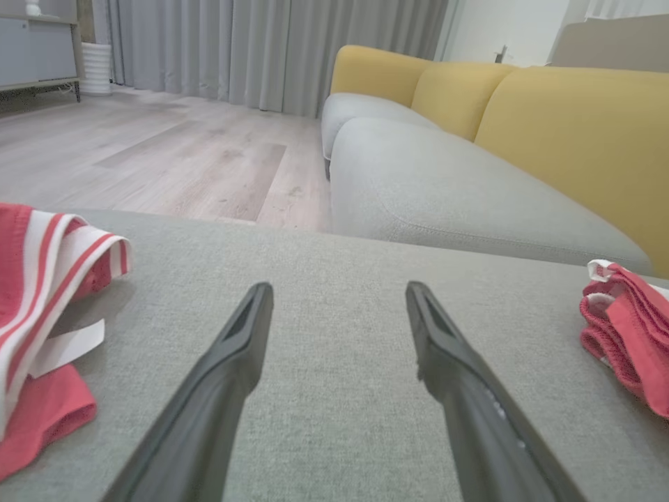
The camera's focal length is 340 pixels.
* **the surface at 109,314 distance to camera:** 20.4cm
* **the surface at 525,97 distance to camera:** 122.1cm
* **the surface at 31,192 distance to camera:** 109.8cm
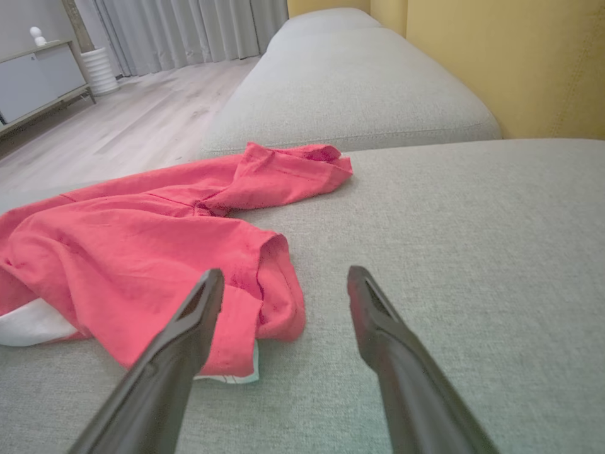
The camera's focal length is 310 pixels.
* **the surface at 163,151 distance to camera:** 151.3cm
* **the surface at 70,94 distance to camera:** 234.5cm
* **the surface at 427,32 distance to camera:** 105.3cm
